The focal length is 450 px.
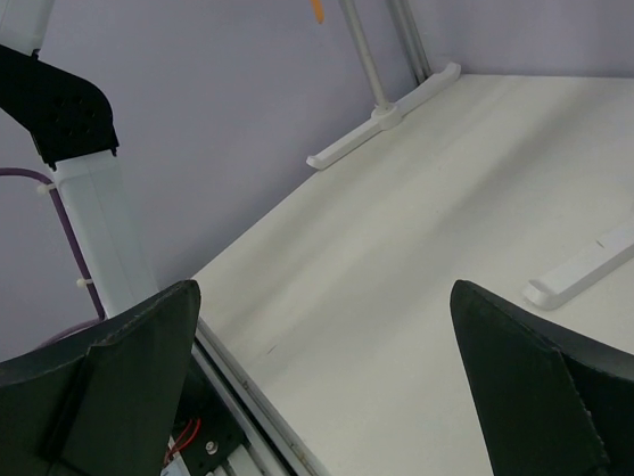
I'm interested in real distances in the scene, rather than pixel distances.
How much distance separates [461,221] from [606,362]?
1.767ft

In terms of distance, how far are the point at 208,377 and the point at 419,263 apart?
31.5 cm

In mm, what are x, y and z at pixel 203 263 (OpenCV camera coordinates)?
(-219, 49, 865)

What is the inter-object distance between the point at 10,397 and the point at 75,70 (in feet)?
2.356

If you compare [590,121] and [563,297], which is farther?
[590,121]

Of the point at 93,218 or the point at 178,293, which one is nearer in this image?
the point at 178,293

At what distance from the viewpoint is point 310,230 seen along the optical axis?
2.429 ft

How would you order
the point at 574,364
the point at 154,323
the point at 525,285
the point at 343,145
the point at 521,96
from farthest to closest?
the point at 343,145
the point at 521,96
the point at 525,285
the point at 154,323
the point at 574,364

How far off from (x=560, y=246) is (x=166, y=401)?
49.0 centimetres

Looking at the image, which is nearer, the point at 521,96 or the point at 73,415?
the point at 73,415

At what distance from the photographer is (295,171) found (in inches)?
35.77

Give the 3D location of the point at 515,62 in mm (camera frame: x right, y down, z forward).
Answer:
(365, -324, 803)

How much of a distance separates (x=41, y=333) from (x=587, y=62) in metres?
0.999

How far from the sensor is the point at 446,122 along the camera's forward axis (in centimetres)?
79.6

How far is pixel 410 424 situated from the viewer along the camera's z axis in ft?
1.399

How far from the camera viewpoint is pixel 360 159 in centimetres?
83.6

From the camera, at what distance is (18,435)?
0.213 ft

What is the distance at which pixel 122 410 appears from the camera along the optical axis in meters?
0.096

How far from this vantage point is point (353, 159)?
84.7 cm

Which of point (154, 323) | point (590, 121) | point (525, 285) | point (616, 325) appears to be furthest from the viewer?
point (590, 121)

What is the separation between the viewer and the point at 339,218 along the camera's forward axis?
72.8cm

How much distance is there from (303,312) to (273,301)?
0.063 metres

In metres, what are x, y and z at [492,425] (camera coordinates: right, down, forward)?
(0.046, 0.049, 0.114)
